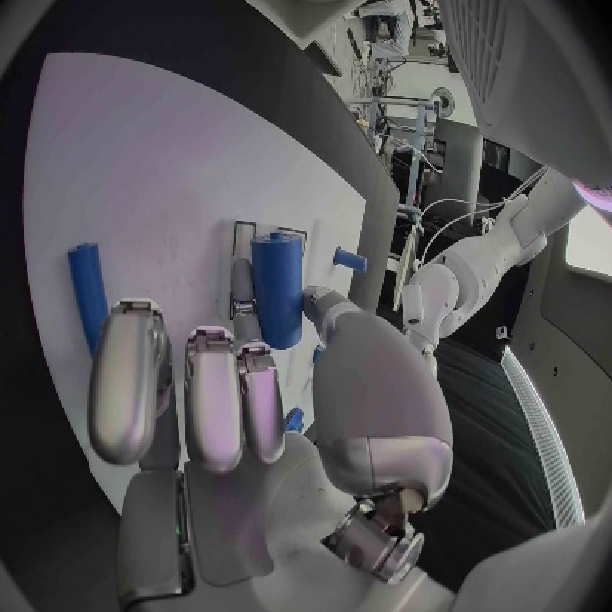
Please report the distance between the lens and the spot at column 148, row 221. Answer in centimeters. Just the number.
7.8
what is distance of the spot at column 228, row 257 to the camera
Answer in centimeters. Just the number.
12.8
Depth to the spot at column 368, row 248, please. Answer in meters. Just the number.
0.402
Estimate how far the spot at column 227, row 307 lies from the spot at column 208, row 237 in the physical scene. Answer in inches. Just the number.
1.7
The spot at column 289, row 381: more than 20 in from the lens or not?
no
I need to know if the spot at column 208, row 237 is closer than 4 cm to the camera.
no
